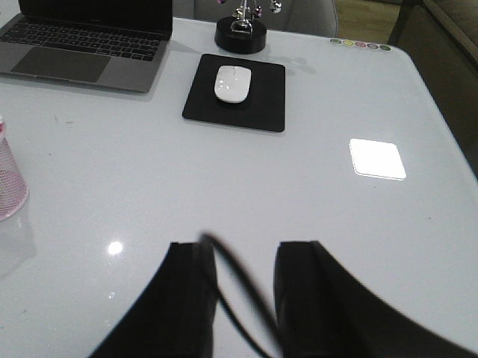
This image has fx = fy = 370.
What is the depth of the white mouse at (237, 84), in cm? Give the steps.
Actual size ~ 5.7 cm
Edge pixels: (215, 81), (249, 86)
Apparent size = sqrt((249 - 215)**2 + (86 - 81)**2) = 34 px
Depth = focal length * actual size / apparent size = 370 * 5.7 / 34 = 62.0 cm
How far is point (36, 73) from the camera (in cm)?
59.5
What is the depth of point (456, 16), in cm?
126.5
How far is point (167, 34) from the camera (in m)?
0.733
